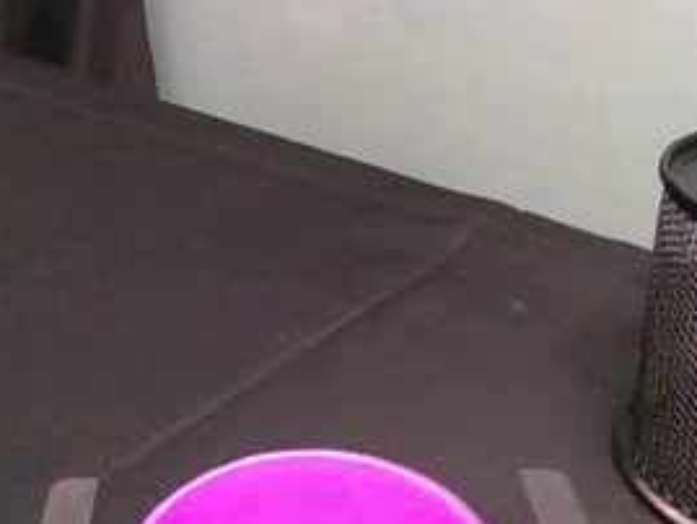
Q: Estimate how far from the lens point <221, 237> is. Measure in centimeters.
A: 46.5 centimeters
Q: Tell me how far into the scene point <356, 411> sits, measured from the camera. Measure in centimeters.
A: 35.1 centimeters
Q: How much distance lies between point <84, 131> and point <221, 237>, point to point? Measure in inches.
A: 6.7 inches
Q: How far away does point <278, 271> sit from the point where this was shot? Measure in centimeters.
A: 43.9 centimeters
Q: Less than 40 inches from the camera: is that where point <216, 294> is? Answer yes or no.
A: yes
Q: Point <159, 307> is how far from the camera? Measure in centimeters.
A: 40.8 centimeters
